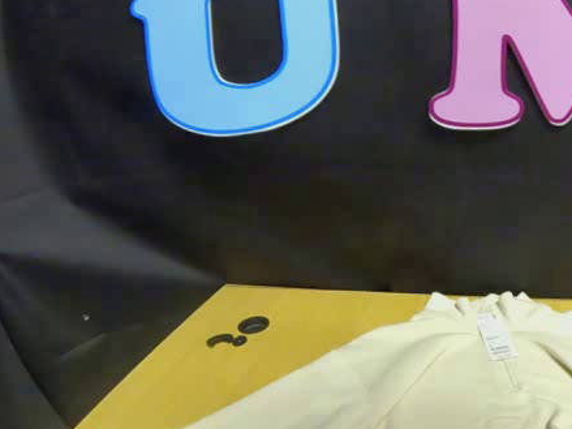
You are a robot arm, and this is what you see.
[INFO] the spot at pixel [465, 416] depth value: 37.1 cm
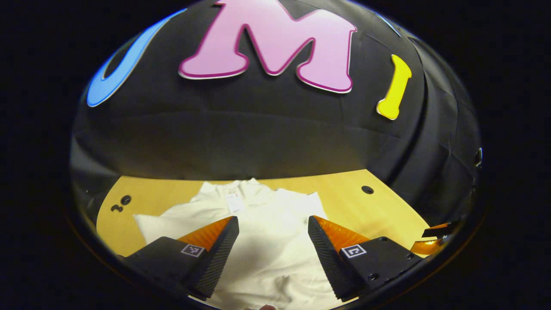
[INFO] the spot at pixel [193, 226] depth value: 23.9 cm
